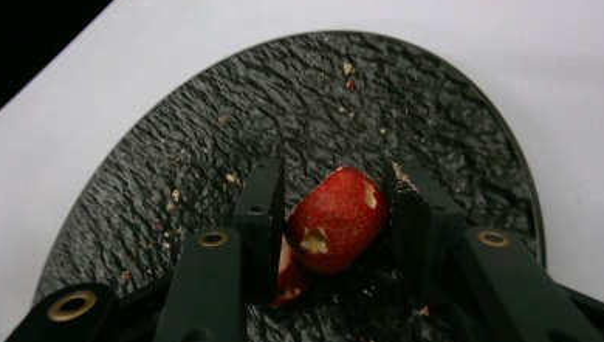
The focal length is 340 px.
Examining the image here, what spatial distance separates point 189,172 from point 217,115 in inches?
1.36

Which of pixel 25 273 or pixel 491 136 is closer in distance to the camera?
pixel 491 136

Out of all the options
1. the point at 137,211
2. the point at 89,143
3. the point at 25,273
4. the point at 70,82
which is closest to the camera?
the point at 137,211

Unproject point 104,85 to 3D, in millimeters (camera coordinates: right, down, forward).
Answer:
(-180, -78, 309)

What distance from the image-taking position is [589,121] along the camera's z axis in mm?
117

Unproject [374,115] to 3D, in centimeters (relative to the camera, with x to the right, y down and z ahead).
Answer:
(3.0, -2.3, 13.8)

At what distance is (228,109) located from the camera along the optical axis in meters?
0.183

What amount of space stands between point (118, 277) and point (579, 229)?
0.603ft

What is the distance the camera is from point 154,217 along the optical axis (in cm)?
17.0

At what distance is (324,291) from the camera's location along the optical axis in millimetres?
116

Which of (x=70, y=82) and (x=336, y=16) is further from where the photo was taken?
(x=70, y=82)

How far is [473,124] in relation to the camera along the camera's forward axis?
0.360 feet

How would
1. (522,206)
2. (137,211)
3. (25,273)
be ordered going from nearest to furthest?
1. (522,206)
2. (137,211)
3. (25,273)

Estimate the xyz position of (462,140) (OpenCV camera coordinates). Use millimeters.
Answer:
(53, -10, 110)

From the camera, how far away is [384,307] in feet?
0.339

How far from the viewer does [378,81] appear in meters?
0.143

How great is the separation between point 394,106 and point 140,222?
135 millimetres

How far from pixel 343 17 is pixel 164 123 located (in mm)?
126

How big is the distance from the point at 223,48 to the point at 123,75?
11.5cm

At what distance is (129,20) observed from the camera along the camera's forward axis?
371 mm

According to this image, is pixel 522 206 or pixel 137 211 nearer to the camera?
pixel 522 206

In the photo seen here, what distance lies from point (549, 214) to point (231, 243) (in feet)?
0.340

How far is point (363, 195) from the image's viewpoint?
92mm
